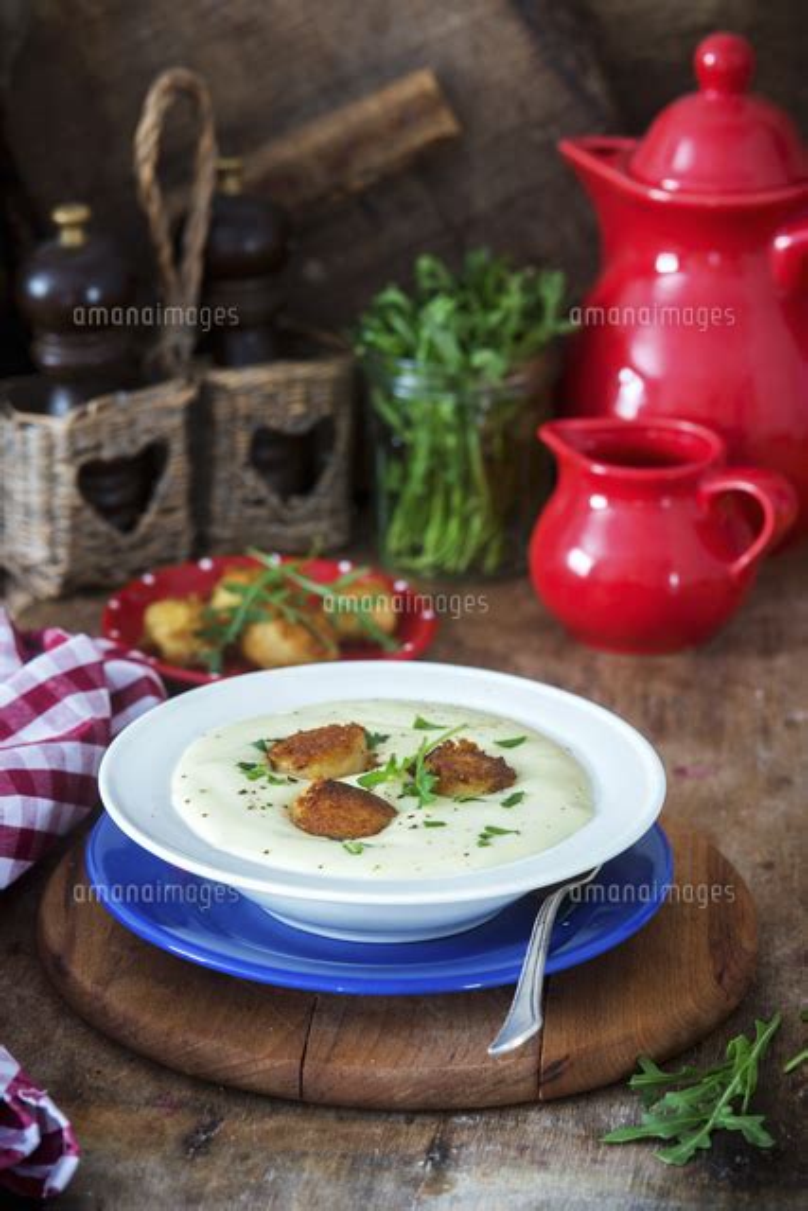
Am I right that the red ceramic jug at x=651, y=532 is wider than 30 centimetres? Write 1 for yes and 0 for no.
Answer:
0
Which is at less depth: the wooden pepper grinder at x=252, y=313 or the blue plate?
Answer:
the blue plate
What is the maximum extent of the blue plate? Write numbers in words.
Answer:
twenty-one centimetres
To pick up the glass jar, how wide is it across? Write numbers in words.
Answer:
nine centimetres
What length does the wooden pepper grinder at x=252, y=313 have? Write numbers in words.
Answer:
nineteen centimetres
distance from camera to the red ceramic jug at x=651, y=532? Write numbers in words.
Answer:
one hundred thirty-four centimetres
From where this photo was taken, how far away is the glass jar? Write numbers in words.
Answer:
one hundred forty-three centimetres
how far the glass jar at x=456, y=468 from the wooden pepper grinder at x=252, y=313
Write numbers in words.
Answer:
fourteen centimetres
